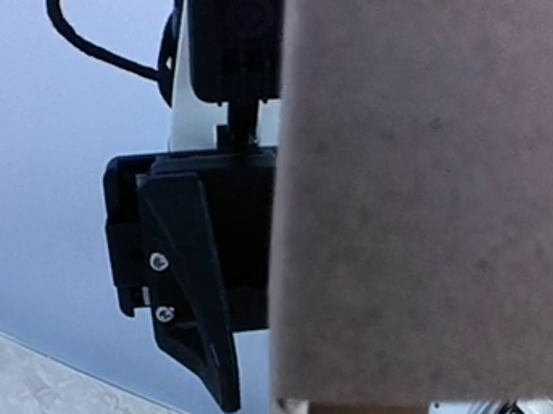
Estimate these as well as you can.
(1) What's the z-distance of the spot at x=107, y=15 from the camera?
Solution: About 58.7 centimetres from the camera.
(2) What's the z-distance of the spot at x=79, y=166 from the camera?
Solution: About 61.9 centimetres from the camera.
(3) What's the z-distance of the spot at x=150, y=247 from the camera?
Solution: About 17.9 centimetres from the camera.
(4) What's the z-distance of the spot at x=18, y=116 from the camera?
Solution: About 59.6 centimetres from the camera.
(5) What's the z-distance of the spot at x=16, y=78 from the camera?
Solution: About 58.7 centimetres from the camera.
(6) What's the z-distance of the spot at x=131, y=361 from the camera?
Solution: About 67.6 centimetres from the camera.
